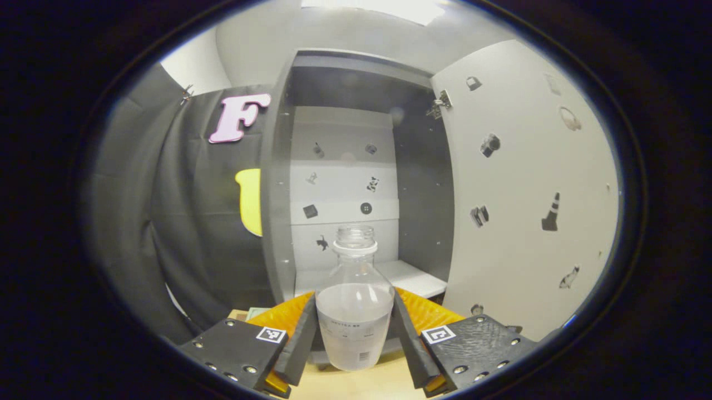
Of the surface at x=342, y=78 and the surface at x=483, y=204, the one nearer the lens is the surface at x=483, y=204.
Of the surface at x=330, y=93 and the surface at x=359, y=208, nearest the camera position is the surface at x=330, y=93.
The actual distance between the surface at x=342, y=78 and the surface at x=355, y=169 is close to three hundred thirty-eight millimetres.
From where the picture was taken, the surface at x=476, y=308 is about two hundred forty-nine millimetres away.
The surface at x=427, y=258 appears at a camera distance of four hundred fifty-six millimetres.
